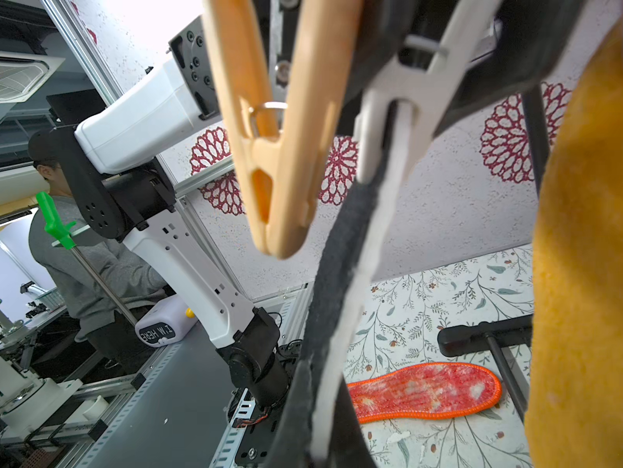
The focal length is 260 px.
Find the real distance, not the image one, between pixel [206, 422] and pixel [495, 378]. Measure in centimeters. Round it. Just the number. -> 48
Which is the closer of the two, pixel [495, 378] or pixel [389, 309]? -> pixel [495, 378]
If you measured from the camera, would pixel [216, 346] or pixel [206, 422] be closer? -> pixel [216, 346]
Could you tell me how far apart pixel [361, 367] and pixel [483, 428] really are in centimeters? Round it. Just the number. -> 18
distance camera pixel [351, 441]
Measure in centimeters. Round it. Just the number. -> 6
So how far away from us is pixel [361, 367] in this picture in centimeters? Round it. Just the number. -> 43
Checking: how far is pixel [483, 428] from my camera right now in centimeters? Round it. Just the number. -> 29
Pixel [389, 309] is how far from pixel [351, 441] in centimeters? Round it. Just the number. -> 49
